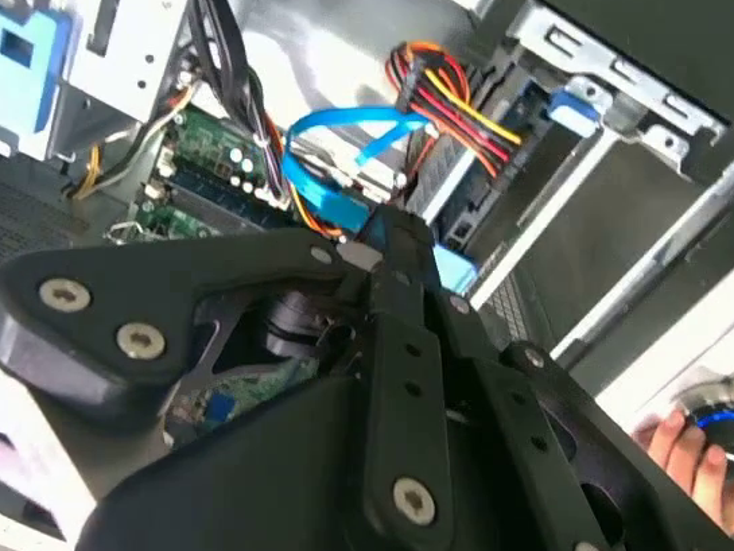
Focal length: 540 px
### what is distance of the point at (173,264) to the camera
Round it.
9 cm

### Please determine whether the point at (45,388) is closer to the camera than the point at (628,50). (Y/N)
Y

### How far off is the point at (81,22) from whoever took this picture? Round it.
18 cm

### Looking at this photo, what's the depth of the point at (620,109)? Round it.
19 cm

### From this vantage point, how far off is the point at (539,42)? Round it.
17 cm

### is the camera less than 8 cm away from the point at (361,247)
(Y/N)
N

